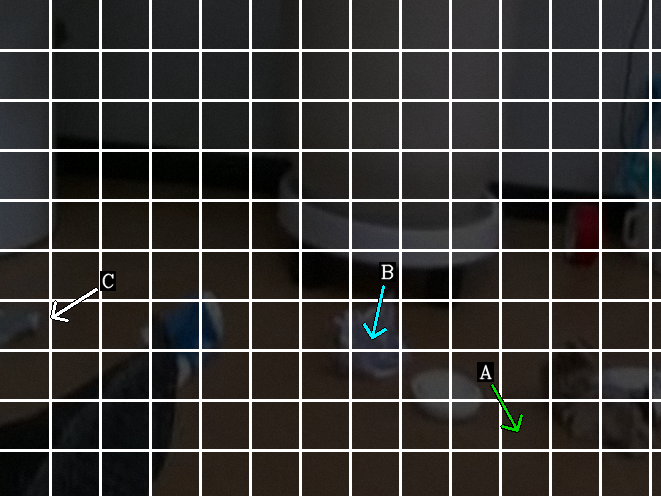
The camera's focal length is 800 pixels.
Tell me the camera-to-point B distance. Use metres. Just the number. 1.080
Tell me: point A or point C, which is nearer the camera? point A
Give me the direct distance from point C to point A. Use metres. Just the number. 0.669
